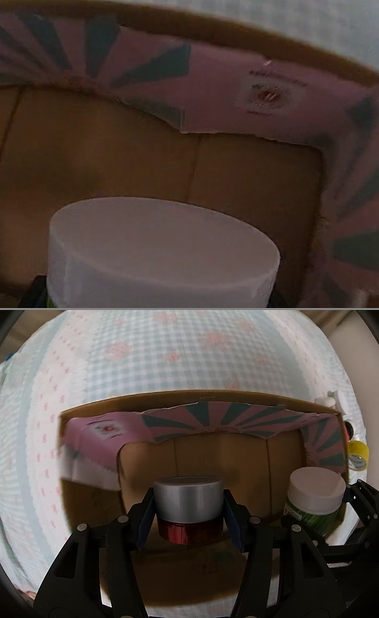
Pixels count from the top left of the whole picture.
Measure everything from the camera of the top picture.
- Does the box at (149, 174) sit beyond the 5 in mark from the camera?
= yes
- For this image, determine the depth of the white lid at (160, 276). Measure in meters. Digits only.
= 0.066
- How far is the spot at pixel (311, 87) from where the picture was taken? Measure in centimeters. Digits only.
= 13.3
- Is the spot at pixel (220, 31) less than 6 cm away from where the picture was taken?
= no
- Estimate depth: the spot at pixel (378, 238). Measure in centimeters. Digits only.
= 11.2
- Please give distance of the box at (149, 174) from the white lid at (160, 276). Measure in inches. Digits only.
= 5.1
